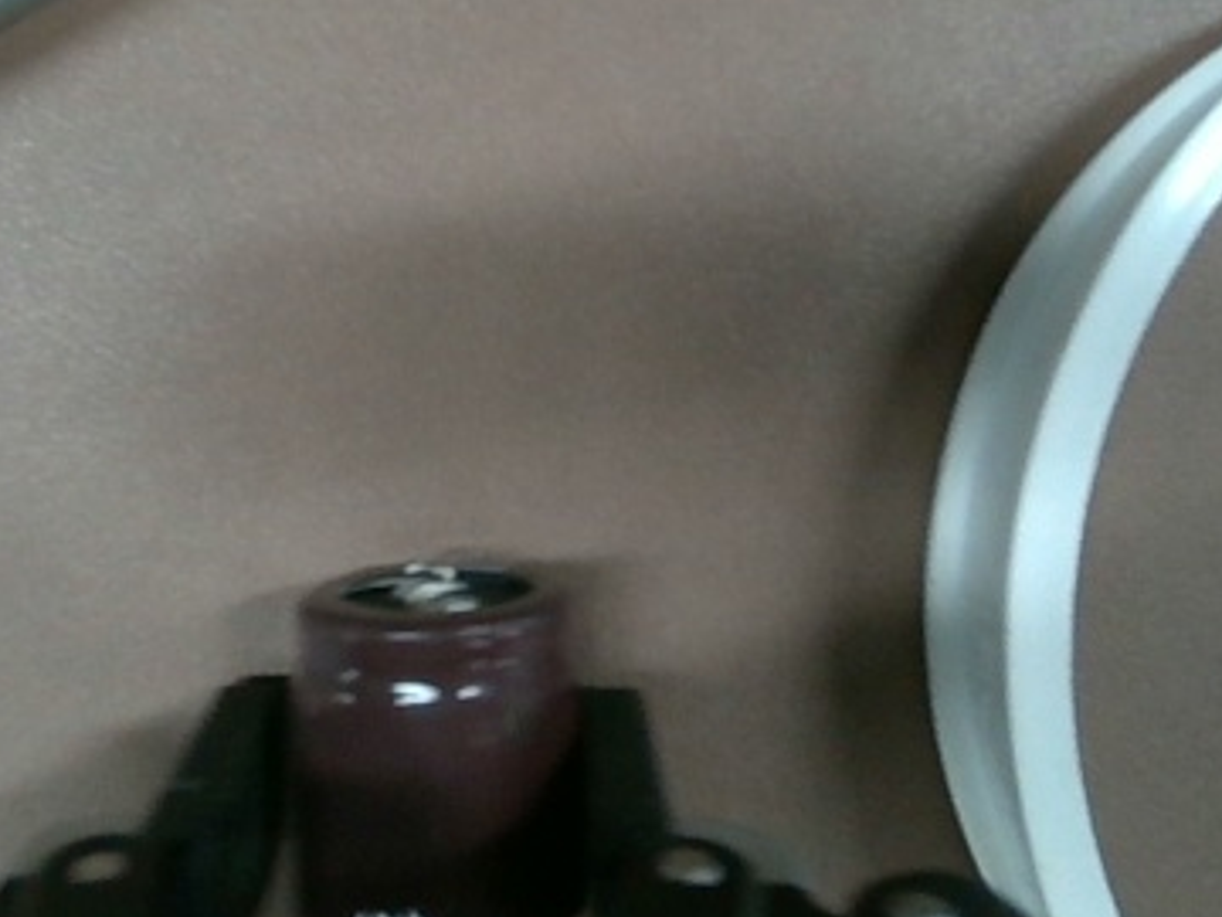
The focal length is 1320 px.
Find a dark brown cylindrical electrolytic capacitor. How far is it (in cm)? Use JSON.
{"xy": [429, 687], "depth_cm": 13.4}
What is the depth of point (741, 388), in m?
0.161
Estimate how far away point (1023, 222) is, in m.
0.163
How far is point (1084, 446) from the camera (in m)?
0.138
